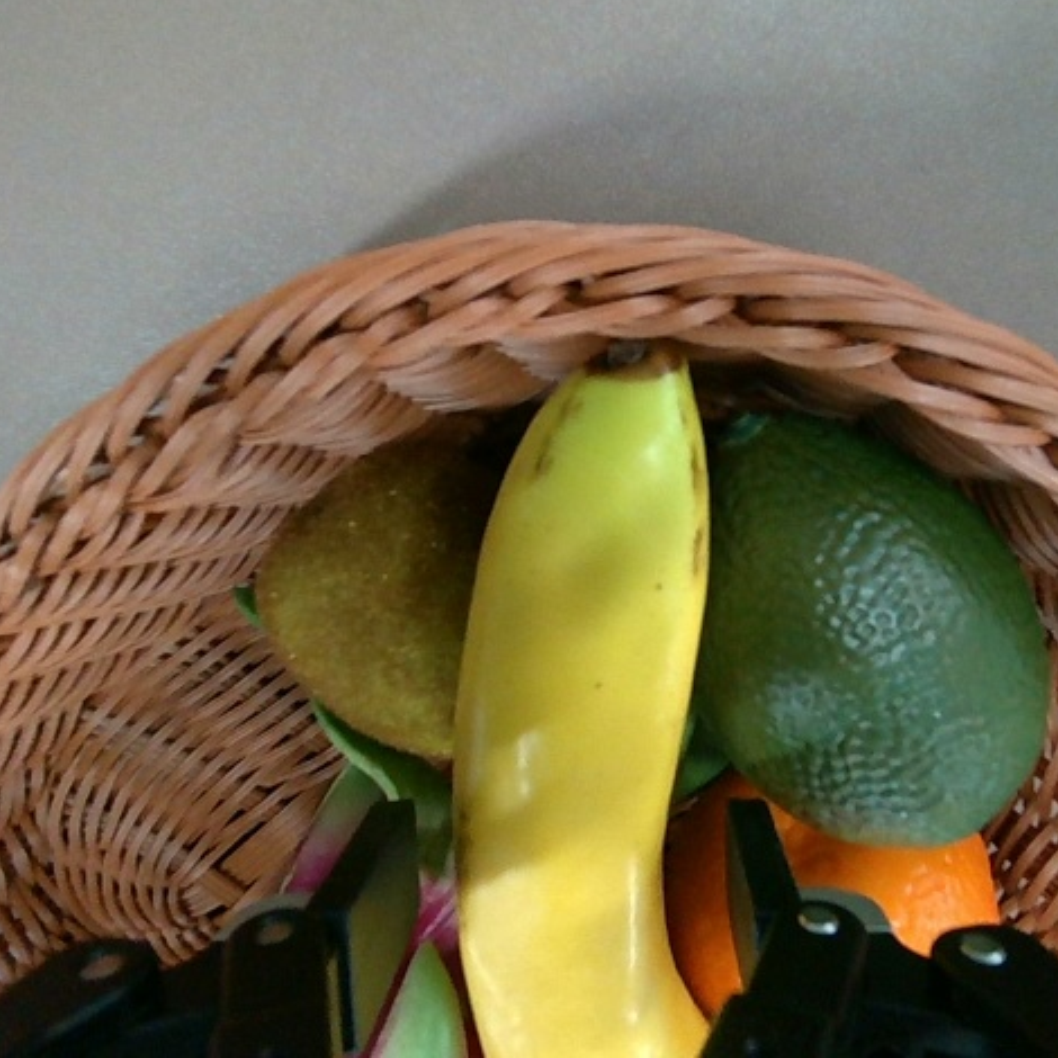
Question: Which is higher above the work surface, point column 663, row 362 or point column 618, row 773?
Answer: Point column 618, row 773.

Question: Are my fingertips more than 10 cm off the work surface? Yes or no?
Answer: No.

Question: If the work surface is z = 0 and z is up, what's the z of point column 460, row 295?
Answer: 6.4 cm.

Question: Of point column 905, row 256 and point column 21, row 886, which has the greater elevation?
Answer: Point column 21, row 886.

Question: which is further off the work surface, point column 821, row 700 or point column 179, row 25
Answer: Point column 821, row 700.

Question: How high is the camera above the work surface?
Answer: 18.8 cm.

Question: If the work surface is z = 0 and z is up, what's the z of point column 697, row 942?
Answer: 6.5 cm.

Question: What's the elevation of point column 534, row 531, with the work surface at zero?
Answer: 7.8 cm.

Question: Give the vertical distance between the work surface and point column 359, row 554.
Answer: 5.2 cm.

